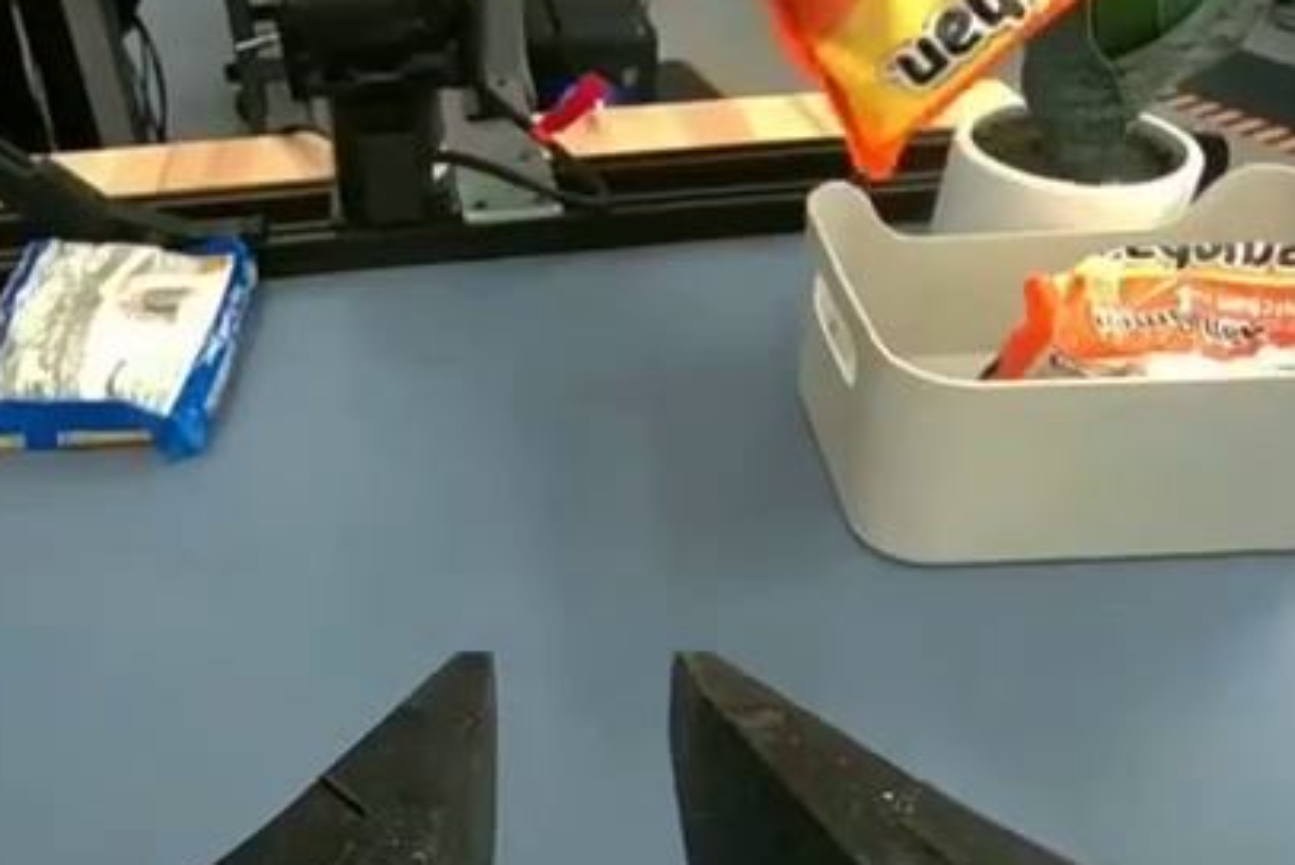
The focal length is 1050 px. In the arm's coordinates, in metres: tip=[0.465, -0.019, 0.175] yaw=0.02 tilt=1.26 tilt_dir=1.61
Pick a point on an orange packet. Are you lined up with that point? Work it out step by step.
Orange packet: at (901, 27)
Spot straight below the gripper: below the picture
Error right in the picture ≈ 0.090 m
Error up in the picture ≈ 0.218 m
Picture right, in the arm's axes = (cos(yaw), sin(yaw)) = (cos(0.02), sin(0.02)) = (1.000, 0.020)
Picture up, in the arm's axes = (-sin(yaw), cos(yaw)) = (-0.020, 1.000)
Move = error right * picture right + error up * picture up = 0.090 * (1.000, 0.020) + 0.218 * (-0.020, 1.000) = (0.086, 0.220) m
Target = tip + move = (0.465, -0.019) + (0.086, 0.220) = (0.551, 0.201) m
Distance to move = sqrt(0.086^2 + 0.220^2) = 0.236 m
Lined up (within 0.02 m)? 0.236 >= 0.02, so no
